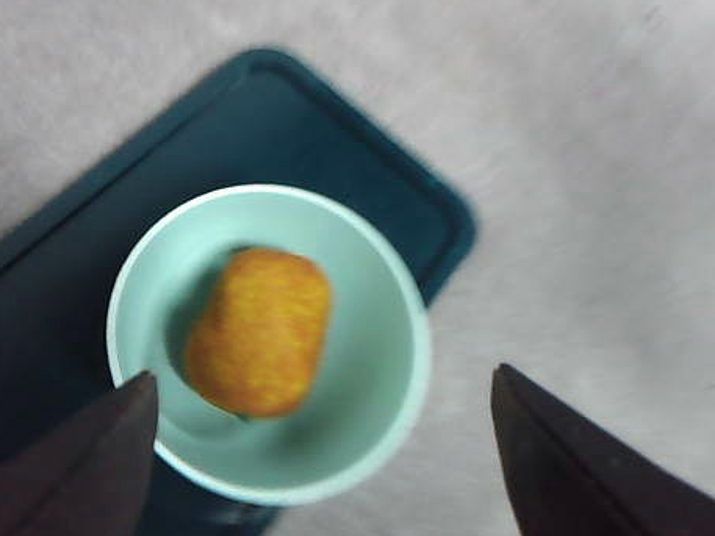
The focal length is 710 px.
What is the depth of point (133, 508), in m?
0.110
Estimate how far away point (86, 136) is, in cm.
34.7
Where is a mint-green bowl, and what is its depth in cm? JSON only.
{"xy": [307, 455], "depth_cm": 27.9}
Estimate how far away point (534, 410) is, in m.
0.103
